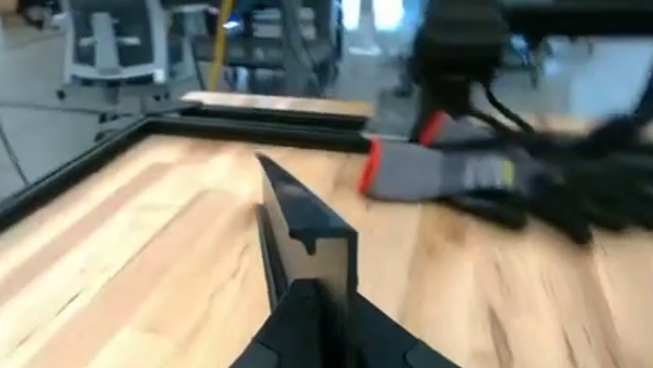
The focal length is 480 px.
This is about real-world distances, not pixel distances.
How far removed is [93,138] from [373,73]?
186.5 centimetres

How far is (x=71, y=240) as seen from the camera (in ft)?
1.327

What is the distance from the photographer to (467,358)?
0.299 metres

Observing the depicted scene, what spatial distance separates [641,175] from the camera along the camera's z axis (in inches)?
17.99

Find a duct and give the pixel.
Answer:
[299,229]

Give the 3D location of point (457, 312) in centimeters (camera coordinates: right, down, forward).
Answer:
(8.9, 8.9, 33.4)

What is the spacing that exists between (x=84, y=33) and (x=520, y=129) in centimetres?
221.6

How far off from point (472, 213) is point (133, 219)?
1.020ft

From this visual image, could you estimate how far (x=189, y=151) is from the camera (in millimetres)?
571

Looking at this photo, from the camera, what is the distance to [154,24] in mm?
2151

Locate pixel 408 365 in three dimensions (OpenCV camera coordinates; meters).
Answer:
(0.011, 0.025, 0.065)

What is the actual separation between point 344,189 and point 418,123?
117 mm

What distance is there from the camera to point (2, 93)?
3.217 metres

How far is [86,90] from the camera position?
330.7 cm

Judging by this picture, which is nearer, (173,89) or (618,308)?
(618,308)

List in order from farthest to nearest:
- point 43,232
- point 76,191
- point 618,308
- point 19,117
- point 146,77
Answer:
1. point 19,117
2. point 146,77
3. point 76,191
4. point 43,232
5. point 618,308

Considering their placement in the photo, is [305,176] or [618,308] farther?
[305,176]

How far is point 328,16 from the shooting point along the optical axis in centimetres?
290.5
